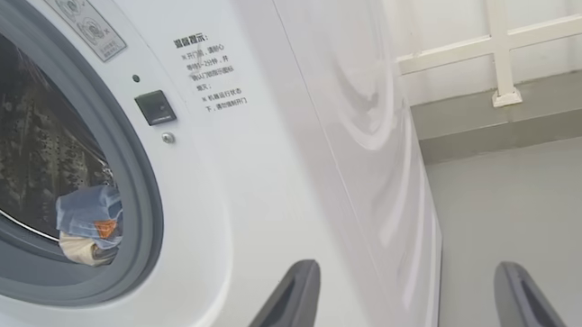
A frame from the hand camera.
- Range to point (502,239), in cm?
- ~75.8 cm.
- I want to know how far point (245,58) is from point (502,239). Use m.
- ~0.653 m.
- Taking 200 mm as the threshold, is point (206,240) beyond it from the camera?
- Yes.
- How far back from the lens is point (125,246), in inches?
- ~16.8 in.
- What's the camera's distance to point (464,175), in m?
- ~1.015 m.
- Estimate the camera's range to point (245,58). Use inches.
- ~11.4 in.
